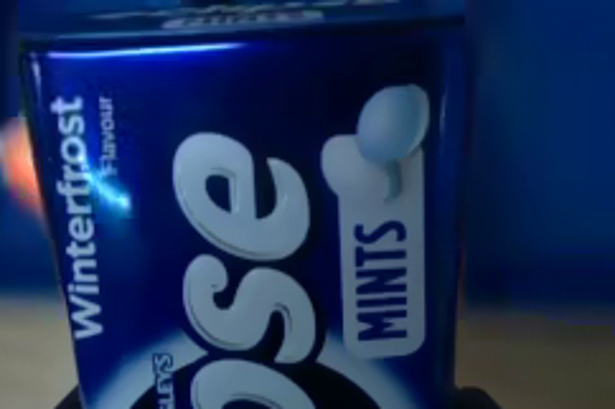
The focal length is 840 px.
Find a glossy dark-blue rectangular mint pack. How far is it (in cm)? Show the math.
Pixel: (250, 280)
Edges: (62, 290), (456, 290)
Size in the image = 456 - 62 = 394 px
Physical size ≈ 3.0 cm
Depth = focal length · physical size / size in the image = 840 · 3.0 / 394 = 6.4 cm
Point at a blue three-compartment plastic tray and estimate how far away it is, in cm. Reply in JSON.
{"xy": [606, 52], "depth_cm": 34.9}
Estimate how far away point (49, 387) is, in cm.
33.7
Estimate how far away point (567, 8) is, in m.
0.35
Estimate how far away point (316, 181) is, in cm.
6.0
